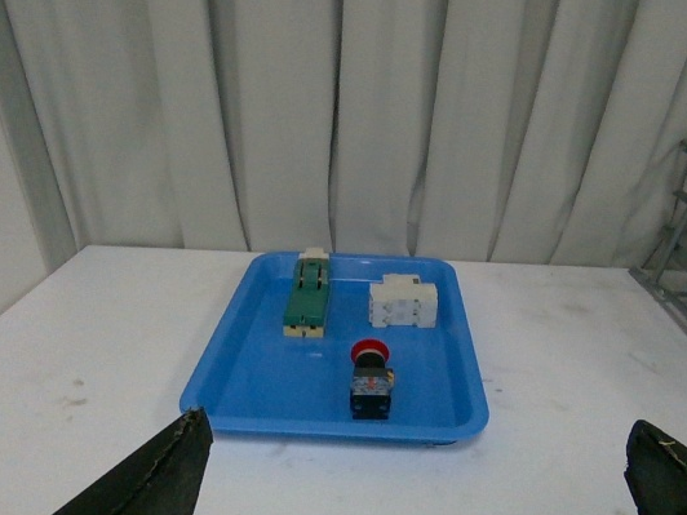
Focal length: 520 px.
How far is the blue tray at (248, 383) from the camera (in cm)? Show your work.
True size ~ 25.7 cm
Edge pixels: (211, 339), (474, 353)
Size in pixels = sqrt((474 - 211)**2 + (353 - 339)**2) = 263 px
Depth = focal length * true size / size in pixels = 520 * 25.7 / 263 = 50.8 cm
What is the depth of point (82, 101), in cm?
62.1
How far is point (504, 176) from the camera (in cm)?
67.1
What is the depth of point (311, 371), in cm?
52.1
